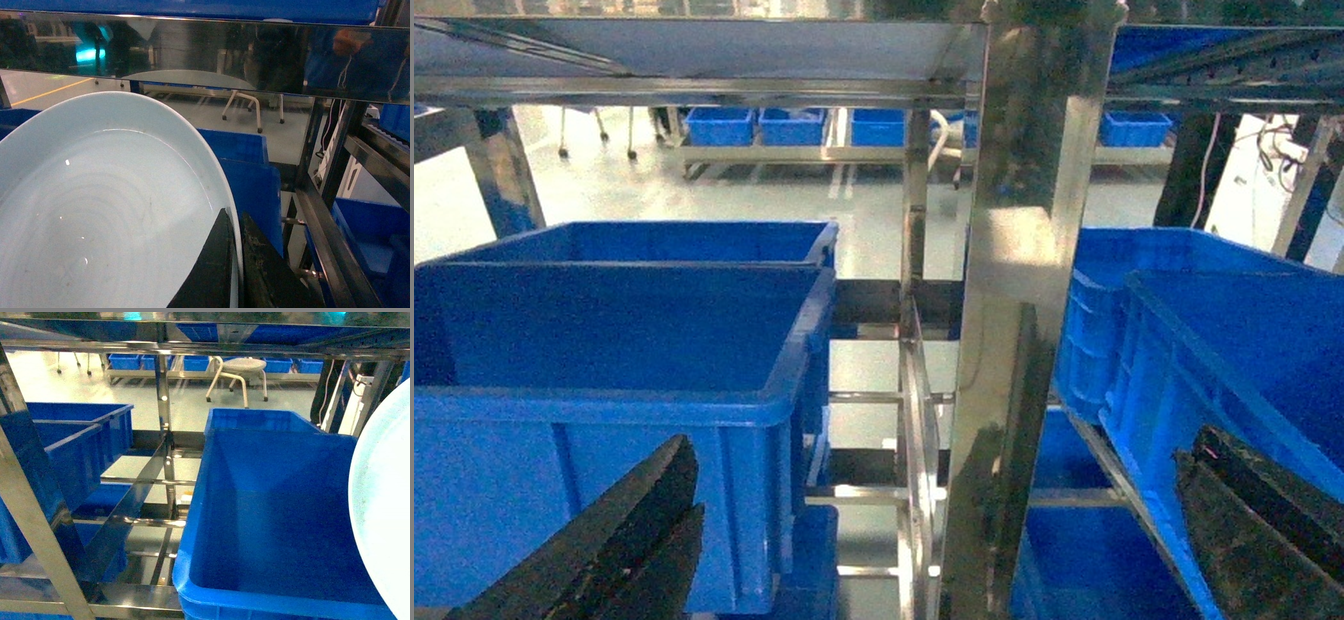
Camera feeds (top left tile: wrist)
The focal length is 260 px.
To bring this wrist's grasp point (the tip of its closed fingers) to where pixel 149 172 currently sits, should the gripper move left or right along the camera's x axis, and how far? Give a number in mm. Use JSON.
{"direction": "left", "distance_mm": 38}

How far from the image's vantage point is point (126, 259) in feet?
0.37

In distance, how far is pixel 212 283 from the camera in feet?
0.21

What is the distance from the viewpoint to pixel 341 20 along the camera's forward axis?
184mm

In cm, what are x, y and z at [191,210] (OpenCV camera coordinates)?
(-0.7, 2.2, 11.1)

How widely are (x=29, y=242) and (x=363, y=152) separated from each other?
819 millimetres

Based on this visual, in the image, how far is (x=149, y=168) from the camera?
4.98 inches

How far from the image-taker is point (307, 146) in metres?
0.94

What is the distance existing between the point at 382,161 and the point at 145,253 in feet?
2.33

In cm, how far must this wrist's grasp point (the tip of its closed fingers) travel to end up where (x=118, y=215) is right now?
5.7

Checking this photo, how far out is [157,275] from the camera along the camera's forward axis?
10.6cm

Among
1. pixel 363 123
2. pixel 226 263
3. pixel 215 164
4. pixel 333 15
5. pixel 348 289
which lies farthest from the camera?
pixel 363 123

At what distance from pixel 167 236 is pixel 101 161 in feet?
0.19

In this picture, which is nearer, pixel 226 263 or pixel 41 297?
pixel 226 263

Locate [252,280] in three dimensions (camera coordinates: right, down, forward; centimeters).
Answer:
(1.3, 3.4, 7.3)

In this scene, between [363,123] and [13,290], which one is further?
[363,123]

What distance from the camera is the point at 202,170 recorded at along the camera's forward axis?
0.11 meters

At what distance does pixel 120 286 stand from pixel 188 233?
1.50 inches

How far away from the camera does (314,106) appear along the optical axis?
0.87m

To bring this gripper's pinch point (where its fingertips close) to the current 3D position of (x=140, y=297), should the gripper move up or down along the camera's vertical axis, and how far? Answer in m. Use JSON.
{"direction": "down", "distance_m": 0.033}

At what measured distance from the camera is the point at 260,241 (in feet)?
0.26

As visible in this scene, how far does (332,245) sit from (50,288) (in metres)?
0.63

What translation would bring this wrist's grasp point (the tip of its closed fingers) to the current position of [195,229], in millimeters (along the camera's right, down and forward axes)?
(-14, 5, 2)

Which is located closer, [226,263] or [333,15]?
[226,263]

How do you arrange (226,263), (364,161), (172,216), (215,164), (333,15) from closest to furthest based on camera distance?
(226,263), (215,164), (172,216), (333,15), (364,161)

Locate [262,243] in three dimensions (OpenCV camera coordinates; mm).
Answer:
(17, 26, 78)
